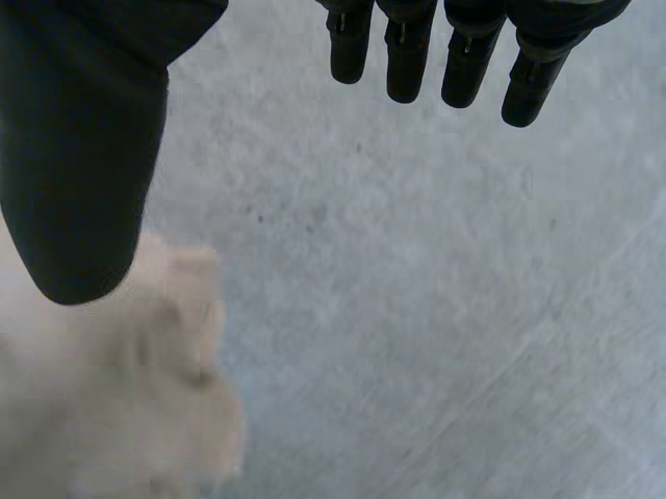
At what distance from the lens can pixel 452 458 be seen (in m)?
0.864

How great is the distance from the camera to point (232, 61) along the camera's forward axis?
54.2cm

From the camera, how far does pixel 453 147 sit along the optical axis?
2.076 feet

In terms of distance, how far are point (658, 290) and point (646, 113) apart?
1.178 feet

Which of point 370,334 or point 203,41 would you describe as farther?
point 370,334

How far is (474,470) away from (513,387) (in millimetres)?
219

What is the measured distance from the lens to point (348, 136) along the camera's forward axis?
0.601 metres

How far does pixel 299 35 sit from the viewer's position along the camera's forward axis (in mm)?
547

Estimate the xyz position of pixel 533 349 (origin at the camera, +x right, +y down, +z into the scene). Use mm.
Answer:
(402, 205, 803)

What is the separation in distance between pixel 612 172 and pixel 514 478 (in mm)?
696

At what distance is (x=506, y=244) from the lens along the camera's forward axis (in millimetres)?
709

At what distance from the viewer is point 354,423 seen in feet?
2.571

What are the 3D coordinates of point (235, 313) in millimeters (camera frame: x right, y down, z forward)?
(-151, 109, 662)

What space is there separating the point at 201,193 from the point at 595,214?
2.199ft

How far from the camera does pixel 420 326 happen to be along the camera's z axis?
0.738m

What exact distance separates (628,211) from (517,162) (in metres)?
0.255

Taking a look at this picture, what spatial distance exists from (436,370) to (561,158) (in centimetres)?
43.5

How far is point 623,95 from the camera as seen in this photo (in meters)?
0.661

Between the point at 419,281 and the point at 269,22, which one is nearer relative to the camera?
the point at 269,22

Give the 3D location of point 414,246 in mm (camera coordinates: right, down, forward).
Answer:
(141, 1, 680)
